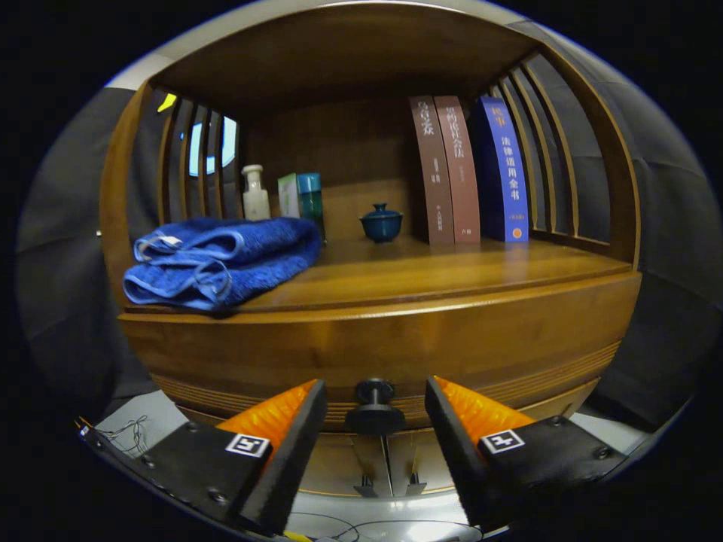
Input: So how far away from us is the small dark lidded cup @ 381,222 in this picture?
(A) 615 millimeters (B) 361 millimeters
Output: (B)
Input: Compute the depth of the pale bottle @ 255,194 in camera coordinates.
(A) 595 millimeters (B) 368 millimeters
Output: (B)
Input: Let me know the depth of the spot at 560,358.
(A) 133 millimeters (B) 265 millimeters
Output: (A)
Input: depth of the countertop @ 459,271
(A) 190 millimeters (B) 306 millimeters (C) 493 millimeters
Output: (A)
